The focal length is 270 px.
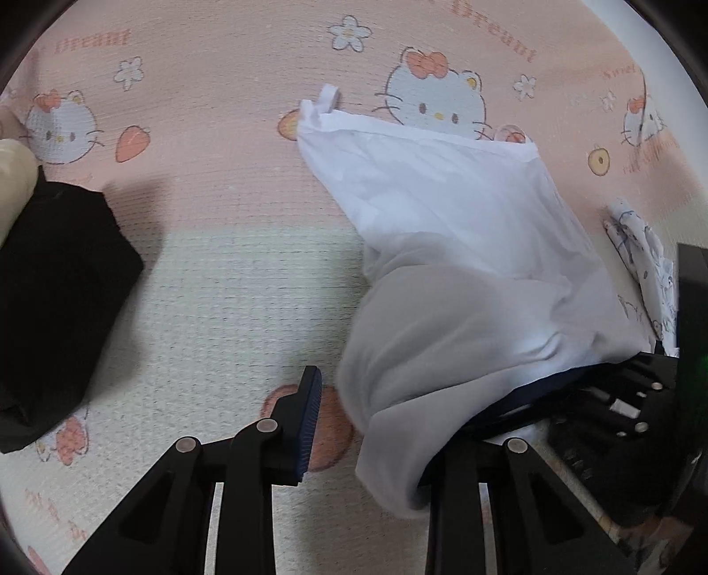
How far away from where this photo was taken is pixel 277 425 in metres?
0.08

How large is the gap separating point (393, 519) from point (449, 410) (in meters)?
0.13

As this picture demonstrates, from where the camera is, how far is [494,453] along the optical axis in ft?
0.23

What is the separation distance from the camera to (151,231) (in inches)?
8.34

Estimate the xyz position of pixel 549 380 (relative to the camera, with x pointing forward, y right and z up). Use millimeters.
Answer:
(86, 82, -34)

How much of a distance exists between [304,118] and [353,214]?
15.1cm

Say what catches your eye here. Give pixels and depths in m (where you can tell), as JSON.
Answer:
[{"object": "white garment", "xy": [460, 248]}, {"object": "bed mat", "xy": [221, 288], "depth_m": 0.197}]

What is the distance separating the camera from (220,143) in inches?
10.67

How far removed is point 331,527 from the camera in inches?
5.10

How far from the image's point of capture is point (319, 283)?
0.21m

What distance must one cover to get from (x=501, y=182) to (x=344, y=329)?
0.28 metres

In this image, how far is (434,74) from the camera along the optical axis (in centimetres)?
27.1

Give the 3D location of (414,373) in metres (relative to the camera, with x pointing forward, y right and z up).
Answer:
(0.096, 0.024, -0.028)

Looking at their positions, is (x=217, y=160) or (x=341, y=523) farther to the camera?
(x=217, y=160)

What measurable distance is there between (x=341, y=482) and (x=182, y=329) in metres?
0.16

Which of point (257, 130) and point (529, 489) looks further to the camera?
point (257, 130)

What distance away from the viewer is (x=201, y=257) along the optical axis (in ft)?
0.68

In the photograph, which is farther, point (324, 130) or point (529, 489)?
point (324, 130)
